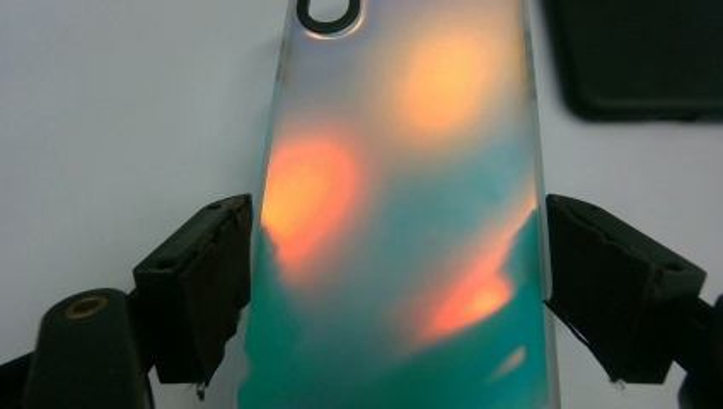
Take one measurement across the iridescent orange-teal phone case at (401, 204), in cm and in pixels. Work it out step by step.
Physical size ≈ 6.3 cm
Endpoints: (261, 204), (543, 204)
Size in pixels = 543 - 261 = 282 px
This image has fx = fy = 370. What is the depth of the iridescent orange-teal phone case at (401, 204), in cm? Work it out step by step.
Depth = focal length · physical size / size in pixels = 370 · 6.3 / 282 = 8.3 cm
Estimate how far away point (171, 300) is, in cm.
6.2
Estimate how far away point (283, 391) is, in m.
0.075
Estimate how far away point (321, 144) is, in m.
0.088
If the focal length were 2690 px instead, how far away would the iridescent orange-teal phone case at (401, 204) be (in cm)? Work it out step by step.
Depth = focal length · physical size / size in pixels = 2690 · 6.3 / 282 = 60.1 cm
